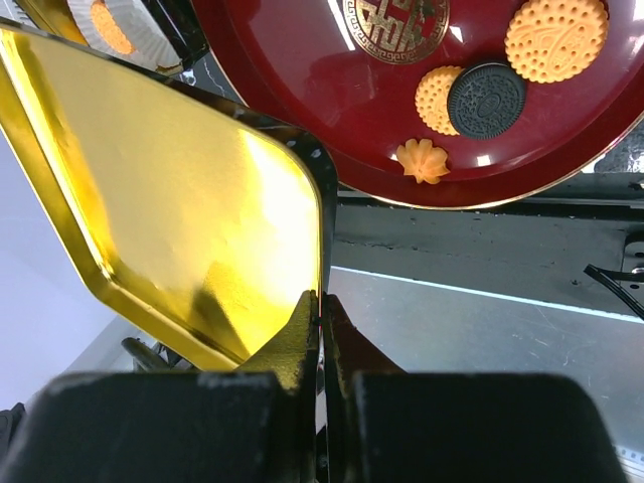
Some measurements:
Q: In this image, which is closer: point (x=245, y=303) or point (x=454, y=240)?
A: point (x=245, y=303)
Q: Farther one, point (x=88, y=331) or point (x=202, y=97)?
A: point (x=88, y=331)
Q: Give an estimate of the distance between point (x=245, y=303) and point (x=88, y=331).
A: 74.4 cm
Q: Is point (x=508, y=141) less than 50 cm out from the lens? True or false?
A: true
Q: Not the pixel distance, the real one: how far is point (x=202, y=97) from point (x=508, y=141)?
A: 22.7 cm
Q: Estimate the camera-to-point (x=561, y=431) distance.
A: 3.1 cm
